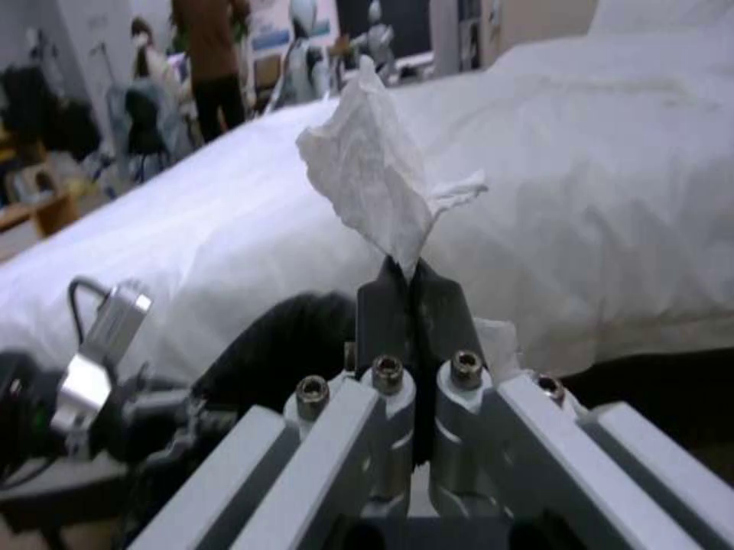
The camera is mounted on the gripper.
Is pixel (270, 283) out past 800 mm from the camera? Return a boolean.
False

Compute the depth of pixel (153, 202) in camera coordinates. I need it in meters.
Roughly 0.766 m.

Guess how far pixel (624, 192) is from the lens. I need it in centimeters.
I'd say 46.6 cm.

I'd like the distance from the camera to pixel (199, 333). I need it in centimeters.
49.8 cm, roughly.

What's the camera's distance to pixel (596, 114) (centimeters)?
Pixel (596, 114) sits about 67.7 cm away.

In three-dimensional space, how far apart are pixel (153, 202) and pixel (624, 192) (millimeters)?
It comes to 823 mm.

